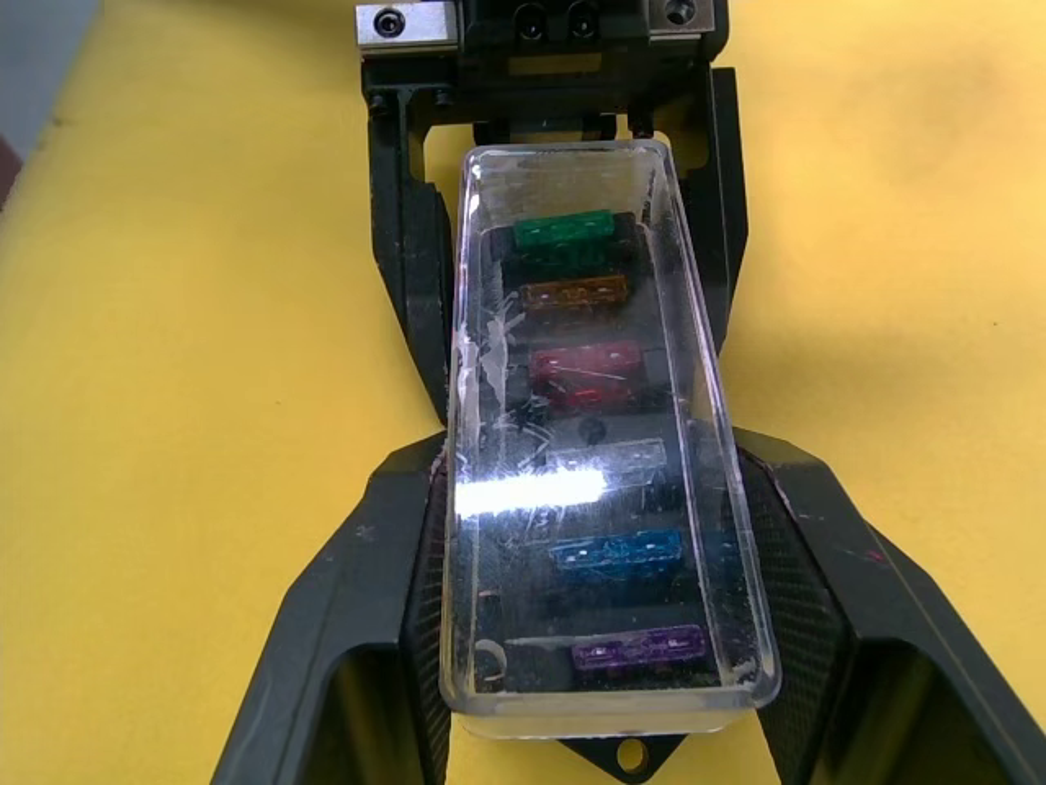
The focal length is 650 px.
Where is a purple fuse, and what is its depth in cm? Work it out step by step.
Location: (670, 645)
Opposite edges: (572, 654), (705, 641)
Span in pixels = √((705 - 572)² + (654 - 641)²) = 134 px
Real span ≈ 1.5 cm
Distance = focal length × real span / span in pixels = 650 × 1.5 / 134 = 7.3 cm
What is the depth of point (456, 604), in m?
0.076
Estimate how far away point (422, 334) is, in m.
0.127
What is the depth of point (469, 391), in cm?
9.4
